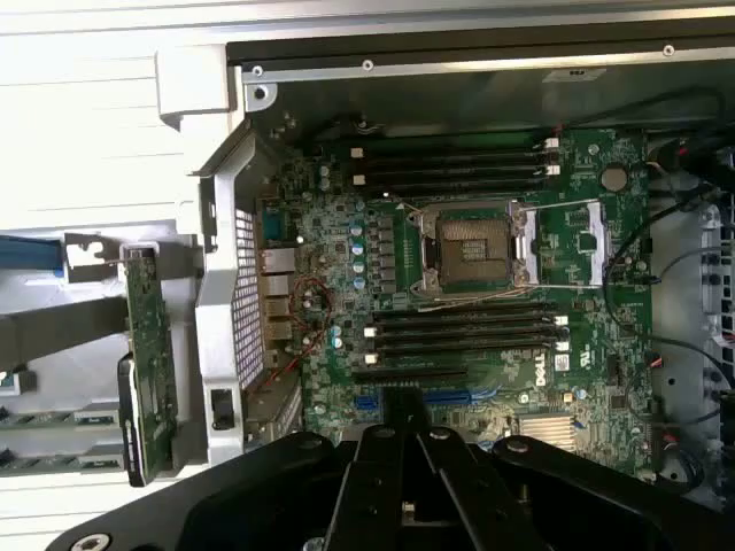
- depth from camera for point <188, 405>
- 0.378 metres
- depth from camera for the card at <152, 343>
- 0.322 metres
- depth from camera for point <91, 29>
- 0.369 metres
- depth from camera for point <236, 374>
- 0.209 metres
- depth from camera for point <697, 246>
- 0.372 metres
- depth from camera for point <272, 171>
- 0.281 metres
